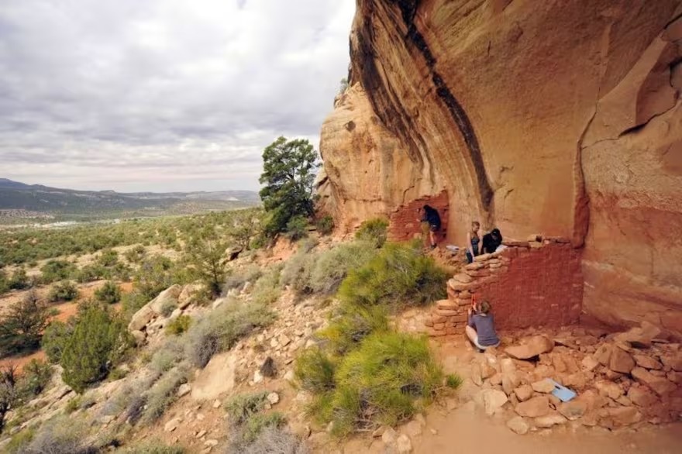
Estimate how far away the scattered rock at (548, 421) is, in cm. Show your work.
Opposite edges: (533, 425), (564, 417)
True size ≈ 29.9 cm
Size in the image = √((564 - 533)² + (425 - 417)²) = 32 px
Focal length ≈ 320 px
Distance = focal length · true size / size in the image = 320 · 29.9 / 32 = 299.0 cm
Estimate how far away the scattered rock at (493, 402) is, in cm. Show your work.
Opposite edges: (492, 388), (492, 415)
True size ≈ 27.5 cm
Size in the image = 415 - 388 = 27 px
Distance = focal length · true size / size in the image = 320 · 27.5 / 27 = 325.9 cm
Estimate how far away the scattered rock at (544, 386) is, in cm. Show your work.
Opposite edges: (531, 385), (555, 385)
True size ≈ 24.4 cm
Size in the image = 555 - 531 = 24 px
Distance = focal length · true size / size in the image = 320 · 24.4 / 24 = 325.3 cm
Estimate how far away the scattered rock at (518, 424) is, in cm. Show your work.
Opposite edges: (506, 425), (529, 425)
True size ≈ 21.9 cm
Size in the image = 529 - 506 = 23 px
Distance = focal length · true size / size in the image = 320 · 21.9 / 23 = 304.7 cm
